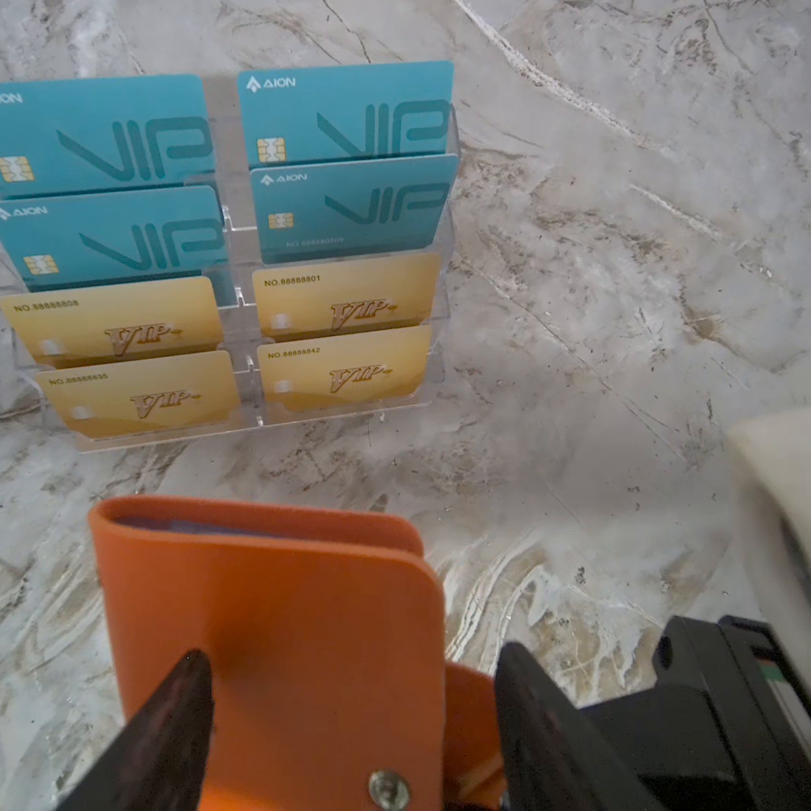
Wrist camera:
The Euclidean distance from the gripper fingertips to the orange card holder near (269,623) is 0.020m.
